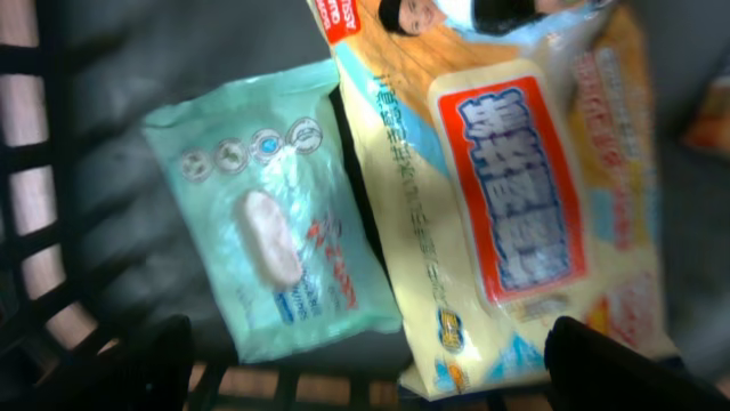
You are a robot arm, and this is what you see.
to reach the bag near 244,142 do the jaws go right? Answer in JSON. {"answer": false}
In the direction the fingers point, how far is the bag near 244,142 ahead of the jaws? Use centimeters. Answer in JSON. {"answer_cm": 6.9}
